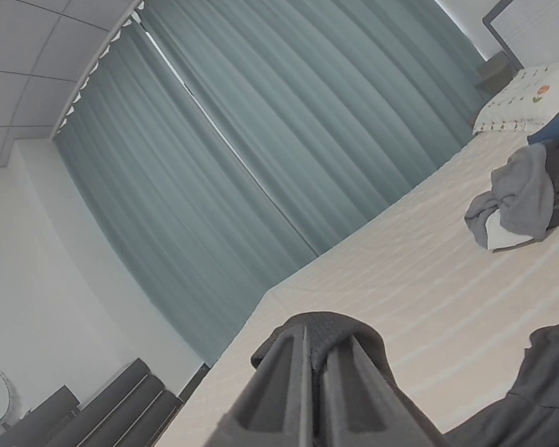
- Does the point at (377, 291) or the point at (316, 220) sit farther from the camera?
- The point at (316, 220).
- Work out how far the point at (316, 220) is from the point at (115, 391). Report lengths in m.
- 2.04 meters.
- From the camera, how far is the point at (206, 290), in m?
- 2.26 meters.
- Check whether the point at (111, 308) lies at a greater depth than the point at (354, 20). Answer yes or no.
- Yes.
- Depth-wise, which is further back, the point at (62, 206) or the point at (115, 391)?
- The point at (62, 206).
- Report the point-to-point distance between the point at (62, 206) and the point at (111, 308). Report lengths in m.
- 1.06 meters.
